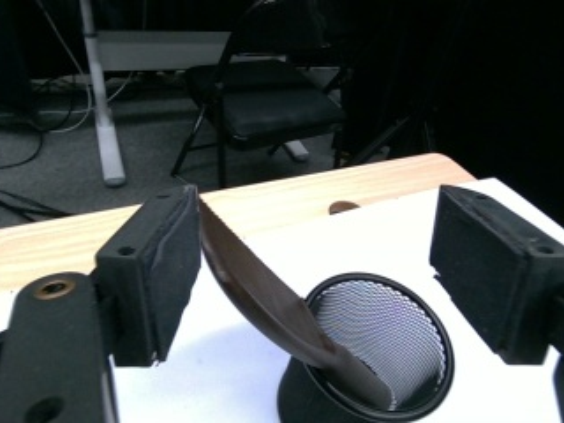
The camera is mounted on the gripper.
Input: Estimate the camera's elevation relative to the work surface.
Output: 29.2 cm
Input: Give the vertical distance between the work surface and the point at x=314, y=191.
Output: 0.0 cm
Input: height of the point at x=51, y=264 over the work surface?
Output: 0.0 cm
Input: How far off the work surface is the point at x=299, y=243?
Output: 1.5 cm
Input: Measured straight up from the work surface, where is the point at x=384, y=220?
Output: 1.7 cm
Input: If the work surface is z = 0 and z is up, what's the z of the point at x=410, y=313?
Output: 10.1 cm
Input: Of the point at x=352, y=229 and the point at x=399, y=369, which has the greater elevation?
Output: the point at x=399, y=369
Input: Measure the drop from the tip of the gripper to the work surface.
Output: 21.7 cm
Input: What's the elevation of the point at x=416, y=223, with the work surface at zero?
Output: 1.7 cm
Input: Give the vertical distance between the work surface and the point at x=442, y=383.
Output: 10.7 cm
